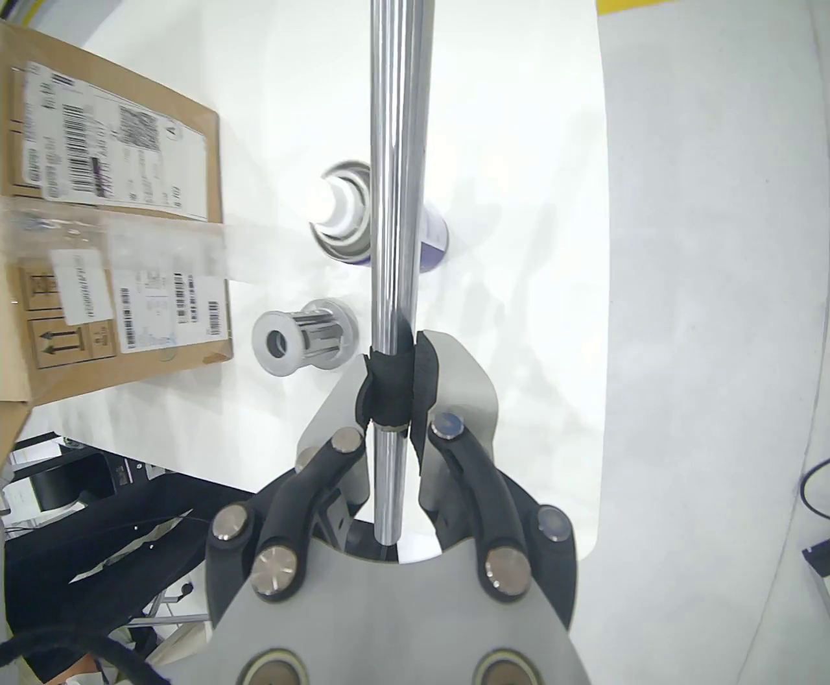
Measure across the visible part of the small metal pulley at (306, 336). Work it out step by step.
Physical size ~ 7.9 cm
Opposite edges: (252, 345), (357, 329)
Size in the image = sqrt((357 - 252)**2 + (345 - 329)**2) = 106 px
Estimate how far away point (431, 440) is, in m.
0.08
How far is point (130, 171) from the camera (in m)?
0.22
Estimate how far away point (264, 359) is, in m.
0.22
